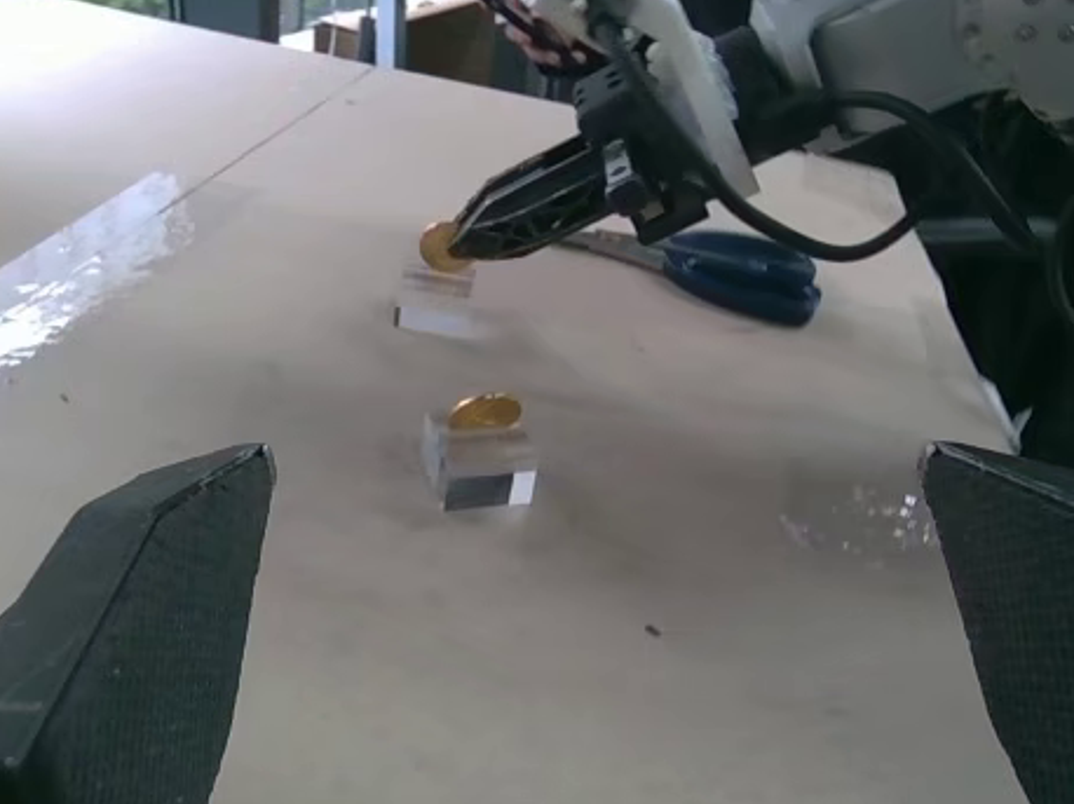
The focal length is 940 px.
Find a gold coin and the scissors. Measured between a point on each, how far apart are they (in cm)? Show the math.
Gold coin: pixel (479, 413), depth ≈ 28.3 cm
Scissors: pixel (751, 277), depth ≈ 42.7 cm
Offset in the image plane ≈ 13.3 cm
Depth offset = 42.7 - 28.3 = 14.4 cm
Total distance = √(offset in the image plane² + depth offset²) = √(13.3² + 14.4²) = 19.6 cm
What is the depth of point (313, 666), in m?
0.223
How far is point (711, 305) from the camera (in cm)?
43.2
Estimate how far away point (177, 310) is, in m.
0.352
